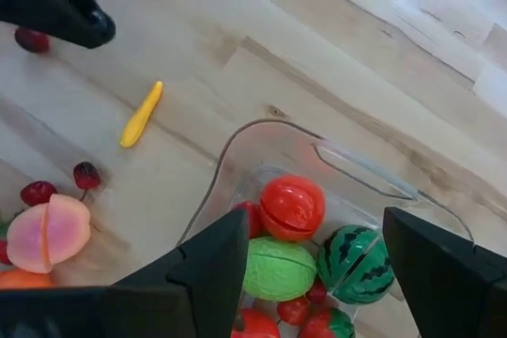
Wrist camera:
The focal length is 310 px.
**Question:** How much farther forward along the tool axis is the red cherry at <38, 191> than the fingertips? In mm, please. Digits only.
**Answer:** 124

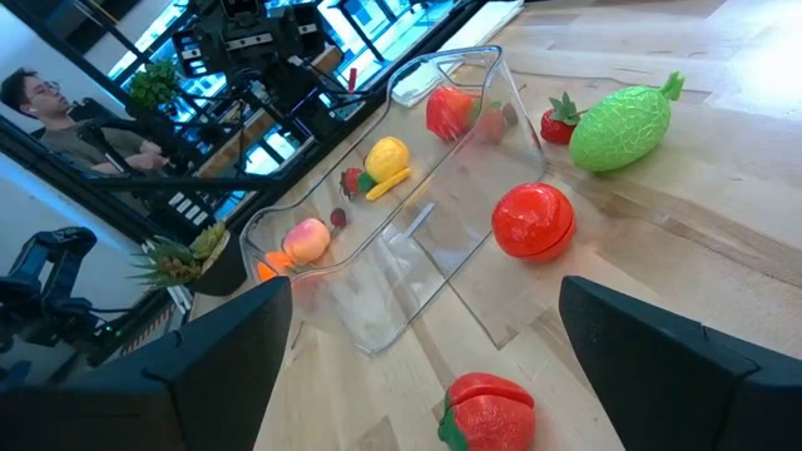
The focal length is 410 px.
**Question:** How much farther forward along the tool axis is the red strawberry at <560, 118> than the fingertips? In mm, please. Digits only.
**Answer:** 246

